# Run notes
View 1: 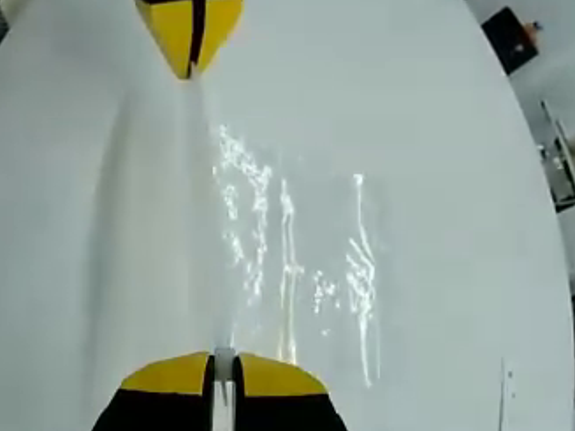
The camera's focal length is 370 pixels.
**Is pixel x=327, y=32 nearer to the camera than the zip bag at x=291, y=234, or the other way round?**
The zip bag at x=291, y=234.

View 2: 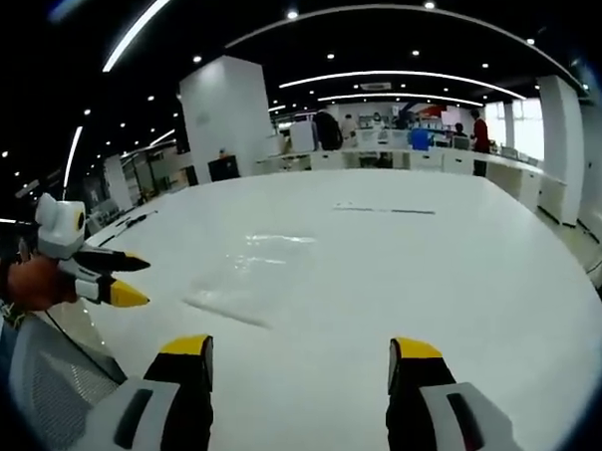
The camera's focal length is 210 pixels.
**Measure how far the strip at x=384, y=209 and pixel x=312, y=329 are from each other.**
Approximately 40.1 centimeters.

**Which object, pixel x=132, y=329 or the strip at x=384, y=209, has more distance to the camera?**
The strip at x=384, y=209.

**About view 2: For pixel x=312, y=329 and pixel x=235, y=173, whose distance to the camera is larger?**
Pixel x=235, y=173.

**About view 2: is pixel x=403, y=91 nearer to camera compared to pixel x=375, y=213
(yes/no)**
No.

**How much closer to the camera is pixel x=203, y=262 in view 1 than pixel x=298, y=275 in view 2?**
11.8 centimeters.

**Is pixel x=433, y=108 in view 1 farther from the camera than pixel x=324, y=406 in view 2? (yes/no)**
Yes.

